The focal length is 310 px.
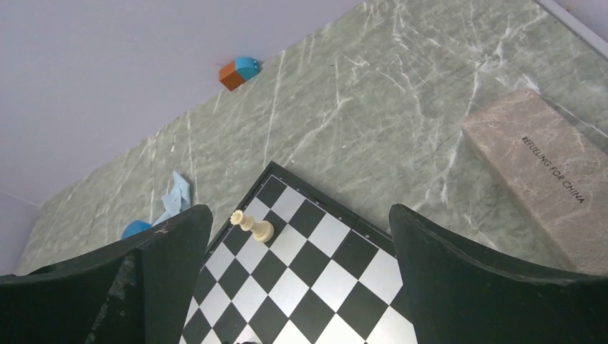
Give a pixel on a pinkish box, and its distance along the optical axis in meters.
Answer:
[545, 179], 0.237 meters

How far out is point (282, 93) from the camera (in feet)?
1.696

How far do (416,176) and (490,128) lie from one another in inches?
3.32

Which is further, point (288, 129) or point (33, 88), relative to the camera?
point (33, 88)

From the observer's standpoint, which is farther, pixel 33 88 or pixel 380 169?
pixel 33 88

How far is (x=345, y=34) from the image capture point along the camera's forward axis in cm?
50.5

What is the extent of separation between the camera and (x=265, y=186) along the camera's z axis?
0.403 metres

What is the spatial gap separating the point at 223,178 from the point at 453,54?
366mm

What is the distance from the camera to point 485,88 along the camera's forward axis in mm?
336

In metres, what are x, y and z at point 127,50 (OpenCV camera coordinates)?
(-0.321, -0.212, 0.545)

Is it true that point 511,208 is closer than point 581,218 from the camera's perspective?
No

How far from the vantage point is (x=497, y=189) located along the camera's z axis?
11.15 inches

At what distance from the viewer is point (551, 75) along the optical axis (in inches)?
12.09

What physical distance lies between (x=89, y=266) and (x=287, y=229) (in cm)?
28.3

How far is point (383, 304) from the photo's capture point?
26.6cm

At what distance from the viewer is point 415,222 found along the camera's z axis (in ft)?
0.371

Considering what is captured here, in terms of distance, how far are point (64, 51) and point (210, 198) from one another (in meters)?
0.371

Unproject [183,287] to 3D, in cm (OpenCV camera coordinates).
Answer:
(-4.8, 4.4, 11.7)
